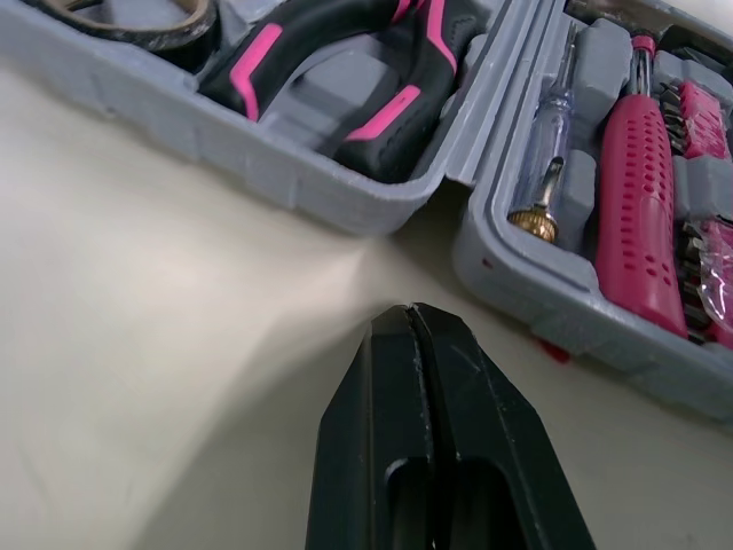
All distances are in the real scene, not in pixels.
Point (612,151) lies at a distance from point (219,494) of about 12.6 cm.
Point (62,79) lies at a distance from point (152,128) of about 2.2 cm.
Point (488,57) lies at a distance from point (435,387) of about 9.2 cm.
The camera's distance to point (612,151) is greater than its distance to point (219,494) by 4.9 cm.
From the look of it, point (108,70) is 8.6 cm from the camera.
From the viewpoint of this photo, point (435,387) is 6.5 cm away.
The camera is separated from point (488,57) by 11.7 cm.
